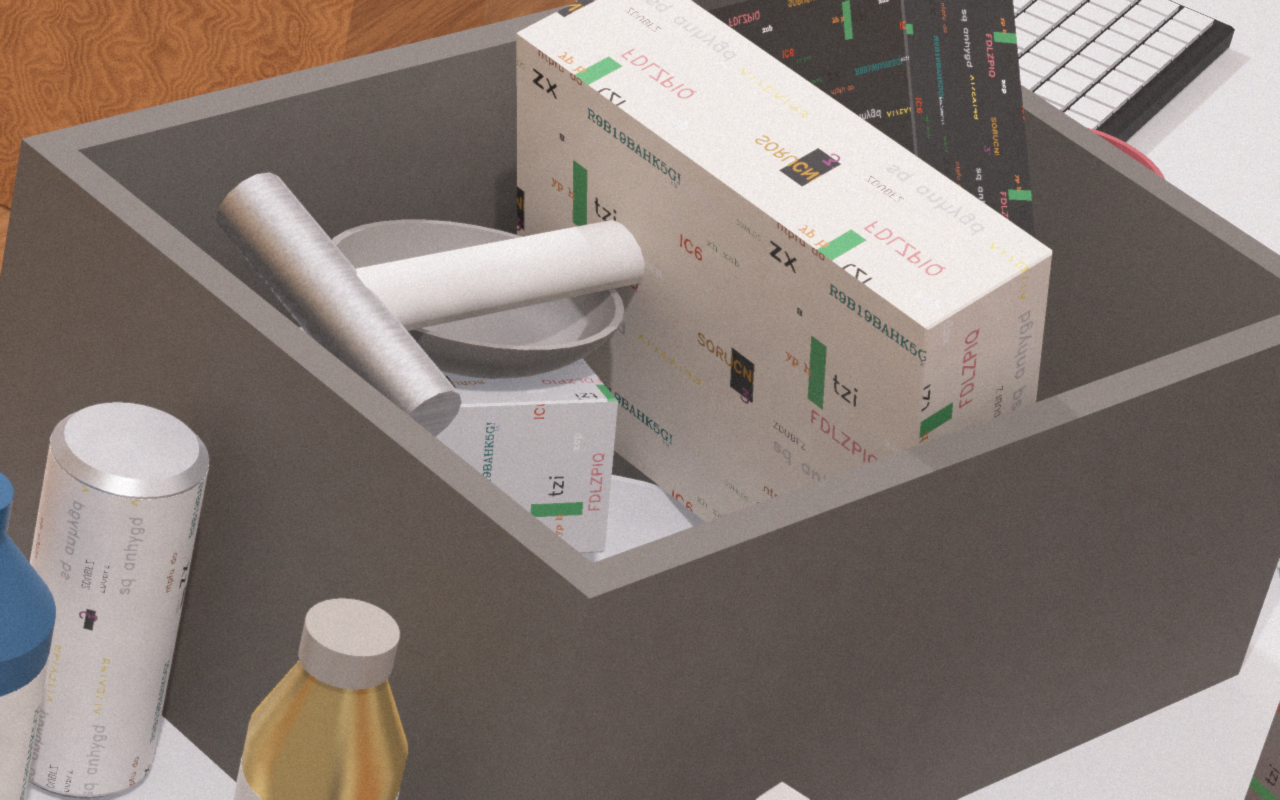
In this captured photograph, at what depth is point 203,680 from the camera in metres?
1.53

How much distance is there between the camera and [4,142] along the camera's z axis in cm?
299.3

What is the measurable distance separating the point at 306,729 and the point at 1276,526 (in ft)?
1.52

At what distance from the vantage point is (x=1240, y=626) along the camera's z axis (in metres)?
1.70

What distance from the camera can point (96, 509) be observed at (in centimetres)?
143.9

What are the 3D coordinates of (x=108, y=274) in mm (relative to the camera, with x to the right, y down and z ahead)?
(-183, -43, 1515)

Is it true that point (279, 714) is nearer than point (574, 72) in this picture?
Yes

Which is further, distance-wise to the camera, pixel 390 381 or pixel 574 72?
pixel 574 72

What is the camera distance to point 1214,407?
1591mm

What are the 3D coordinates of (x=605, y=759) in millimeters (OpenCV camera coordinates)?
(-11, 117, 1428)

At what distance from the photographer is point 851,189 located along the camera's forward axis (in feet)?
5.01

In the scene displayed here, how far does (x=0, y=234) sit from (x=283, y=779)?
1660 millimetres

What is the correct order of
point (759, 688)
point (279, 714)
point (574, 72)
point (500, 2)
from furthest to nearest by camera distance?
point (500, 2) → point (574, 72) → point (759, 688) → point (279, 714)

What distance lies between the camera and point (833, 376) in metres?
1.53

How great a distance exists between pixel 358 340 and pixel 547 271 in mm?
101

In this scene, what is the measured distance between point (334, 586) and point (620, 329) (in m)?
0.21

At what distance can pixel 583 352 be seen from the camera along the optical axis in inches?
61.15

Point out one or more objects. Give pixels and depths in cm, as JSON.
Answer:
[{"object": "can", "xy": [112, 589], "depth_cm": 145.5}, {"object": "box", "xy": [766, 258], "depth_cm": 152.9}]
